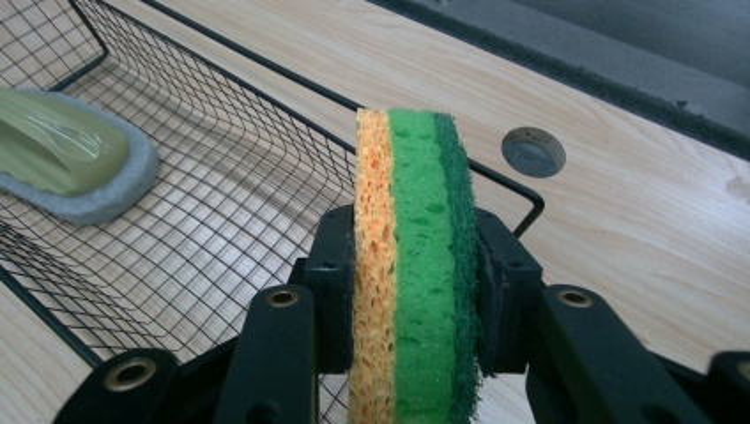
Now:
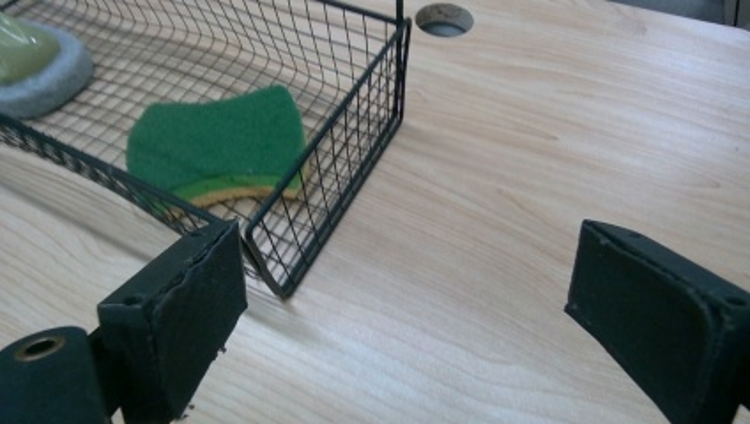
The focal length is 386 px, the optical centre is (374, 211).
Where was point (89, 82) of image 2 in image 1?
[153, 184]
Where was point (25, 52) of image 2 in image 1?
[95, 164]
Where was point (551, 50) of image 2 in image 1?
[649, 213]
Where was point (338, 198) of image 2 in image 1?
hidden
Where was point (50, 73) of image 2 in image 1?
[119, 184]
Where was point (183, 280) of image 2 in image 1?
on the gripper
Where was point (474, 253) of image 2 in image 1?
out of view
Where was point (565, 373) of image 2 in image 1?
out of view
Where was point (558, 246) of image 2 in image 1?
out of view
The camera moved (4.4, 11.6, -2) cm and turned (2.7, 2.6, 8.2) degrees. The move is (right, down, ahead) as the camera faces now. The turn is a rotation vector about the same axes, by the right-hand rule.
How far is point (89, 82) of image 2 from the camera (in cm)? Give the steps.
Match in image 1: (153, 184)
Lens distortion: small
Corrected for the turn = (153, 184) rotated by (-2.7, -2.6, -8.2) degrees = (129, 236)
Parallax in y = 236 − 82 = 154 px
Pixels from centre = 236 − 211 = 25 px
Depth = (focal length × move down − pixels from centre × move ahead) ÷ parallax = (386 × 11.6 − 25 × (-2)) ÷ 154 = (4477.6 − (-50)) ÷ 154 = 4527.6 ÷ 154 = 29.4 cm
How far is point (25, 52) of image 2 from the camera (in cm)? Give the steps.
Match in image 1: (95, 164)
Lens distortion: small
Corrected for the turn = (95, 164) rotated by (-2.7, -2.6, -8.2) degrees = (65, 224)
Parallax in y = 224 − 52 = 172 px
Pixels from centre = 224 − 211 = 13 px
Depth = (focal length × move down − pixels from centre × move ahead) ÷ parallax = (386 × 11.6 − 13 × (-2)) ÷ 172 = (4477.6 − (-26)) ÷ 172 = 4503.6 ÷ 172 = 26.2 cm
